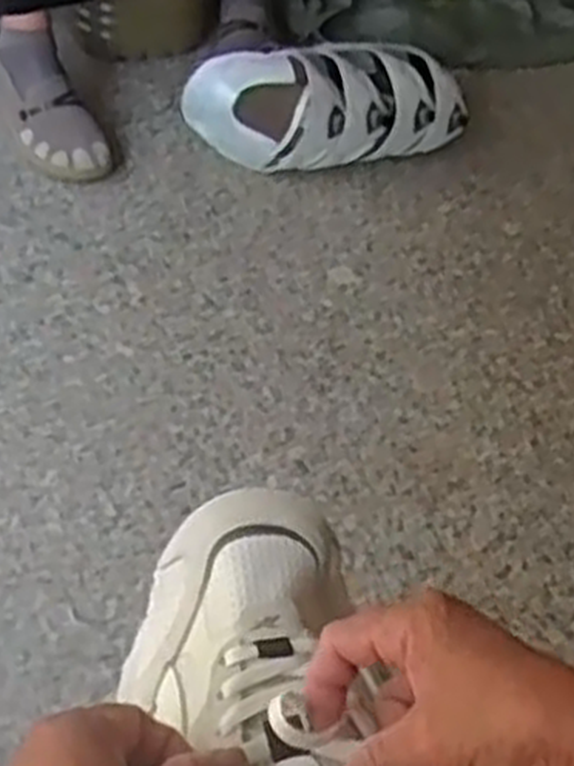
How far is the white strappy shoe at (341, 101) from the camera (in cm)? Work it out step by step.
Edge pixels: (183, 119), (463, 94)
Physical span across the view: about 36.0 cm
Apparent span = sqrt((463 - 183)^2 + (119 - 94)^2) = 281 px
Focal length: about 1080 px
Distance = focal length * physical span / apparent span = 1080 * 36.0 / 281 = 138.4 cm
